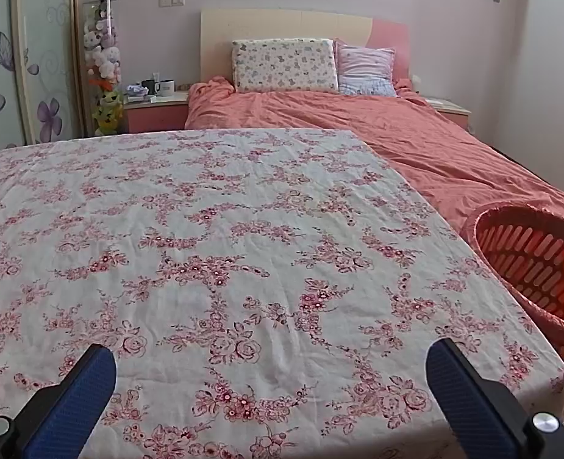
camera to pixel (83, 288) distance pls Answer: Estimated at 27.7 cm.
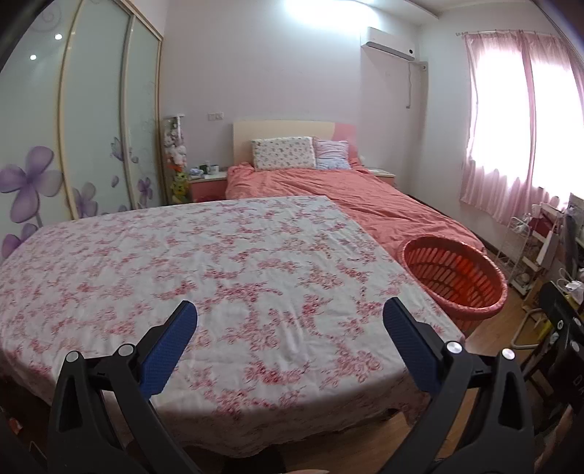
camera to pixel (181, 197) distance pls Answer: Estimated at 233.5 cm.
